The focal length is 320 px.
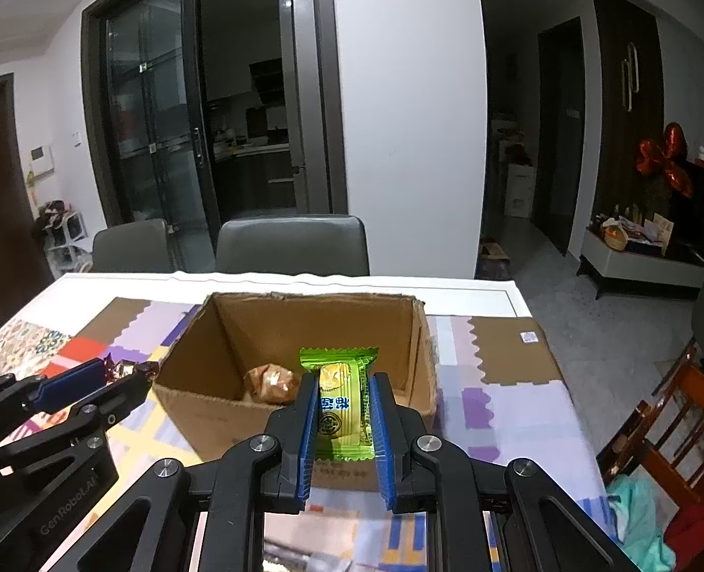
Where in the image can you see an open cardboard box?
(193, 406)

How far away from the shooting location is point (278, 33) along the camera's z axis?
254.6cm

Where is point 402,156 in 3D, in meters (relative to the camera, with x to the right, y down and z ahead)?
(0.208, -0.527, 1.226)

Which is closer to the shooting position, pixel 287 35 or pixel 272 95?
pixel 287 35

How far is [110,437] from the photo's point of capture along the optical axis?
31.6 cm

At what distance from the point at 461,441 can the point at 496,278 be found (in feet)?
4.864

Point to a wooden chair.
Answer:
[693, 427]

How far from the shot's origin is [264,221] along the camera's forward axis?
0.727 m

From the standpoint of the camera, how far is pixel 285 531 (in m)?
0.241

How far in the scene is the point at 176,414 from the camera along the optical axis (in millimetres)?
234

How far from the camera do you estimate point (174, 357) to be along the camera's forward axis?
0.262m

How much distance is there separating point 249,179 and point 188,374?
342.6 cm

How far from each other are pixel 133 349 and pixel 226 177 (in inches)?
125.01

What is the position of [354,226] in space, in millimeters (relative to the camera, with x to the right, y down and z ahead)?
(5, -129, 690)

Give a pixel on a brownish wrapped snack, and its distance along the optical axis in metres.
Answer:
(272,383), 0.347 metres

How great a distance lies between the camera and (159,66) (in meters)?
1.182

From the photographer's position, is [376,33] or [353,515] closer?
[353,515]

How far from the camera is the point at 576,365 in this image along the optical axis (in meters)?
1.299

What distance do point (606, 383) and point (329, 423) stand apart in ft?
5.624

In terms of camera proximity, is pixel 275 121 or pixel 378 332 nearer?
pixel 378 332
